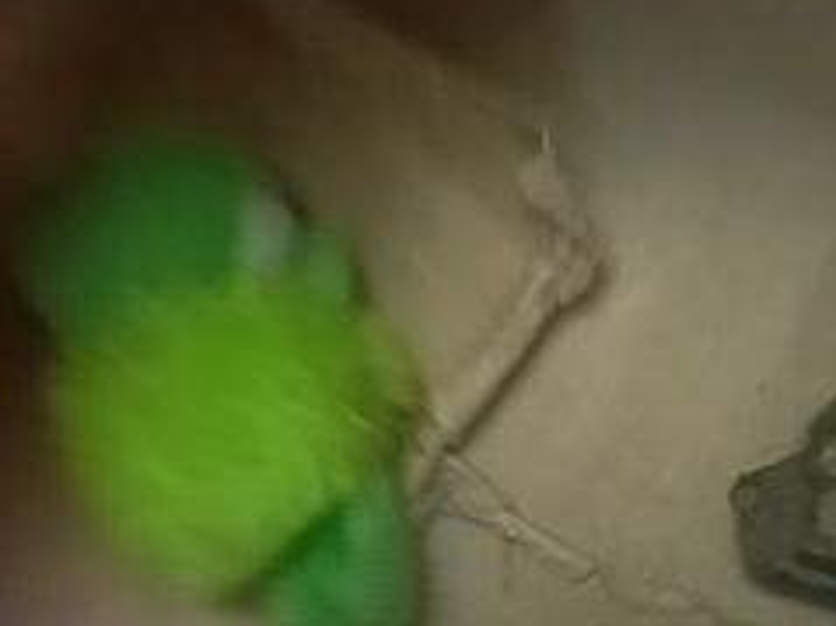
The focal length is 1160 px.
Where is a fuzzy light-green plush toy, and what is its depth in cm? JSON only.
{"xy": [229, 396], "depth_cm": 13.7}
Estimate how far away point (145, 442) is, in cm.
13.7
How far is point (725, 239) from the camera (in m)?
0.165
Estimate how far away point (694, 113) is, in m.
0.164
